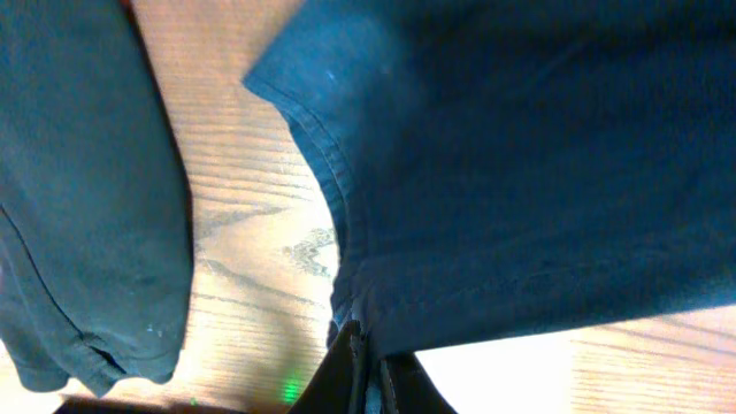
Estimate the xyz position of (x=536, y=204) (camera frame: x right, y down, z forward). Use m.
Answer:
(0.092, -0.002, 0.207)

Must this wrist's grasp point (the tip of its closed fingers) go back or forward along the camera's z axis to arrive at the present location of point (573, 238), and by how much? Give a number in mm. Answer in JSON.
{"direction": "forward", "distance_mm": 98}

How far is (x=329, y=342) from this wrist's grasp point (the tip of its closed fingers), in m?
0.20

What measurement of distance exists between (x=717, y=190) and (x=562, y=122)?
0.288 ft

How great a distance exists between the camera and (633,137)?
0.21 m

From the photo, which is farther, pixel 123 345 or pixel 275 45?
pixel 123 345

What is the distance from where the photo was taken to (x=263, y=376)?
30.3 cm

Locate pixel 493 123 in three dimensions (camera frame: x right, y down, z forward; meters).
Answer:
(0.070, -0.048, 0.214)

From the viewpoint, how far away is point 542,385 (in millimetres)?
271

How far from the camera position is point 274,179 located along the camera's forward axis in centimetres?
24.1

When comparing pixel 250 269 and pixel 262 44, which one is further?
pixel 250 269

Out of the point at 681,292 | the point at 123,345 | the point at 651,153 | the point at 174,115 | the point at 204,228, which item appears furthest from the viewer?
the point at 123,345

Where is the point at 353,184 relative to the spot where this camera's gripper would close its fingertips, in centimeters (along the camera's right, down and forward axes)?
(-1.0, -4.8, 13.5)

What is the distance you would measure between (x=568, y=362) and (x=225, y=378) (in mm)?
267

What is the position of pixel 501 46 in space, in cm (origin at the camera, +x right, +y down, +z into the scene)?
(7.1, -8.8, 20.2)

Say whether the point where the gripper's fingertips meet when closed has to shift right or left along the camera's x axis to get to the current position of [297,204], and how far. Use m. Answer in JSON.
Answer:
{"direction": "left", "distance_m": 0.047}

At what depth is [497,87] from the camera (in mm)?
210

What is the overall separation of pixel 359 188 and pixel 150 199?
141 millimetres

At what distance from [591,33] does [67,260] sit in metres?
0.36

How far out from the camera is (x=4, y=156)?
0.24m

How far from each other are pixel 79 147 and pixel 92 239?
0.06 metres

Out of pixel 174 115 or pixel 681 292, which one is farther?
pixel 174 115

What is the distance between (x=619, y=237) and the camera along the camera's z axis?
7.56 inches

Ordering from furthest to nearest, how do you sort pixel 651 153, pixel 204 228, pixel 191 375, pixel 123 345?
1. pixel 191 375
2. pixel 123 345
3. pixel 204 228
4. pixel 651 153

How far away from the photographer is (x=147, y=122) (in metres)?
0.23

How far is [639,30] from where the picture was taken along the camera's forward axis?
0.19m

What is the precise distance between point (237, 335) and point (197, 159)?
14.0 cm
